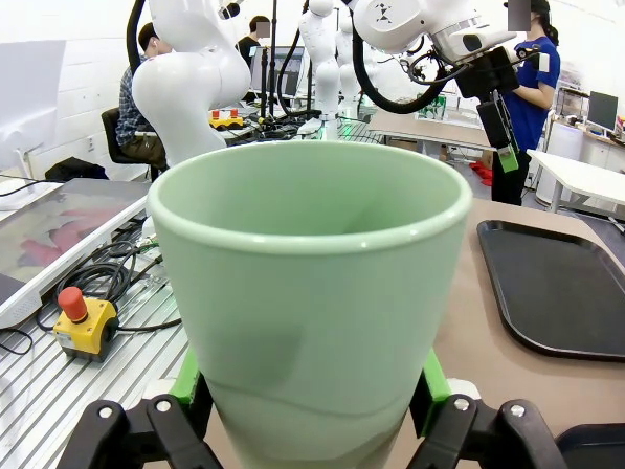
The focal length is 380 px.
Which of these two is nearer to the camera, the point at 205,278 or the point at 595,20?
the point at 205,278

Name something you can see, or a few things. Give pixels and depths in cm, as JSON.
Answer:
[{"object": "tumbler", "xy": [310, 281], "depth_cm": 6.3}]

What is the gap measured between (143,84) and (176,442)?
55.4cm

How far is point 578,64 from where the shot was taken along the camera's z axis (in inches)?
136.26

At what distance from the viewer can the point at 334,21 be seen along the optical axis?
160.8cm

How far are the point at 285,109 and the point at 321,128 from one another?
644 millimetres

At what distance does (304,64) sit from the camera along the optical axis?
7.353ft

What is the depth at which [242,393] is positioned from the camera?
84 millimetres

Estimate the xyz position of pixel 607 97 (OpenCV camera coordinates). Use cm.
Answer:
(290.9, -135.2, 272.4)

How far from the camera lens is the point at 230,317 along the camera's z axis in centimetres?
7.1

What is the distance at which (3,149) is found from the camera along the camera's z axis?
0.801m

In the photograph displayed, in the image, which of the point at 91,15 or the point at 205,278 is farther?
the point at 91,15

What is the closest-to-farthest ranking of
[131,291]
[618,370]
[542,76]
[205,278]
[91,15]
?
[205,278]
[618,370]
[131,291]
[542,76]
[91,15]

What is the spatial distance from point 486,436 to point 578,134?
4.027m

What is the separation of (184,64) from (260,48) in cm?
231.6

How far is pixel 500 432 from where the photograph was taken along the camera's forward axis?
0.272 feet

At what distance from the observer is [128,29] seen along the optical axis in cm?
57.5

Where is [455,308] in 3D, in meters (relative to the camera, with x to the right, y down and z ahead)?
(0.167, 0.086, 0.413)
